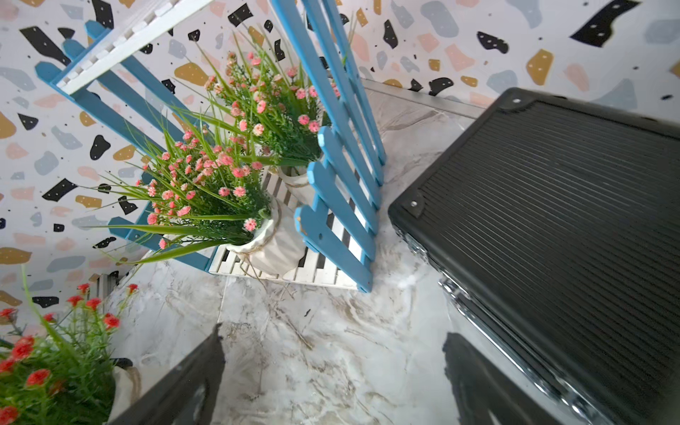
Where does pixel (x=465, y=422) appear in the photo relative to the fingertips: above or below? Below
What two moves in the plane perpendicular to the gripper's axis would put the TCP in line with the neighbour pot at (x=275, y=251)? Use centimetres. Left by 7.6cm / down by 8.6cm
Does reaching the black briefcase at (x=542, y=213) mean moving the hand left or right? Right
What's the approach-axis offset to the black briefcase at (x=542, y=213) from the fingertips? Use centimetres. ~11.8cm
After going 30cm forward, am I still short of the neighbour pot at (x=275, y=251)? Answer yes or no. No
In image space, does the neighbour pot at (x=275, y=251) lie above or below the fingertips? Above
